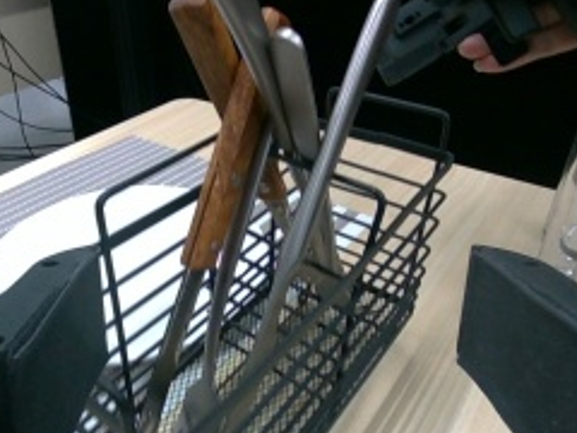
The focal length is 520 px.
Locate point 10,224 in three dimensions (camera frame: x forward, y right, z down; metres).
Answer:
(0.422, -0.236, 0.007)

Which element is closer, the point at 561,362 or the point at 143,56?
the point at 561,362

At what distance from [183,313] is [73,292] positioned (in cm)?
12.3

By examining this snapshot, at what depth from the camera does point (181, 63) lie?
1.55 m

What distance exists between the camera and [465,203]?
479 mm

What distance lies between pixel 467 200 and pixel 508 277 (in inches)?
16.20

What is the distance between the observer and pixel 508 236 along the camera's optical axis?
43.5 centimetres

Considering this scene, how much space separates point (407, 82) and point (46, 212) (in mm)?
914

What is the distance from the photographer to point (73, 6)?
143.0cm

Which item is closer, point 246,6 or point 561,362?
point 561,362

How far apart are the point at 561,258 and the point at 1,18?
1710 millimetres

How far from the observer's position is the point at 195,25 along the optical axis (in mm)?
181

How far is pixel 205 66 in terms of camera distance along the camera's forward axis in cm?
19.3

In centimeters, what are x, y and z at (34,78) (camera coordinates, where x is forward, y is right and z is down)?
(168.1, -84.3, -45.9)

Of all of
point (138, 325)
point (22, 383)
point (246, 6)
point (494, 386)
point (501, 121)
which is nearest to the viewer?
point (22, 383)

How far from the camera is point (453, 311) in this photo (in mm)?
355

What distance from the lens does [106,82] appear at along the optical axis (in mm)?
1603

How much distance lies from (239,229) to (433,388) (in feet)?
0.55

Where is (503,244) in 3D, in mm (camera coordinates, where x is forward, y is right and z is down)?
(425, 168, 22)

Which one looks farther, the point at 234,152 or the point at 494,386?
the point at 234,152

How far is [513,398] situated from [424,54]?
11.96 inches

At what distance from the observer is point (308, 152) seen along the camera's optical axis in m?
0.20

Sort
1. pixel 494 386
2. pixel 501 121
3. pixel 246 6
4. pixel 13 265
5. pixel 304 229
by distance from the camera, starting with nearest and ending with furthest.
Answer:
1. pixel 494 386
2. pixel 246 6
3. pixel 304 229
4. pixel 13 265
5. pixel 501 121
